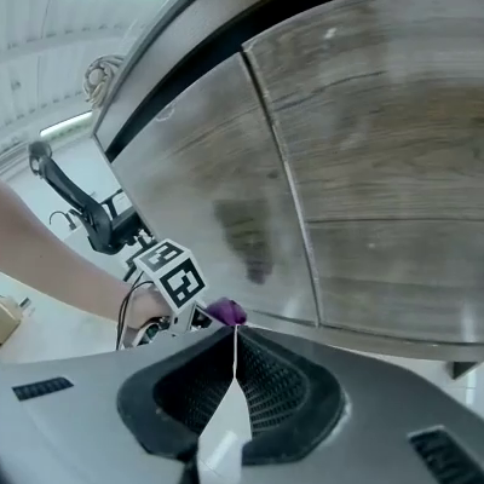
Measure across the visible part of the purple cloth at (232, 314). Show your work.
Actual size: about 7.4 cm
Edges: (211, 302), (245, 321)
Size in pixels = sqrt((245 - 211)^2 + (321 - 302)^2) = 39 px
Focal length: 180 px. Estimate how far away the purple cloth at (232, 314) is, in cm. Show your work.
Depth = focal length * actual size / size in pixels = 180 * 7.4 / 39 = 34.2 cm
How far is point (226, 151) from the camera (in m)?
0.203
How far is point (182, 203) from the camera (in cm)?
31.0
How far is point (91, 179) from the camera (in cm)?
381.6
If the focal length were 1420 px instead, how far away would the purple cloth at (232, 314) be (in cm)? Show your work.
Depth = focal length * actual size / size in pixels = 1420 * 7.4 / 39 = 269.4 cm
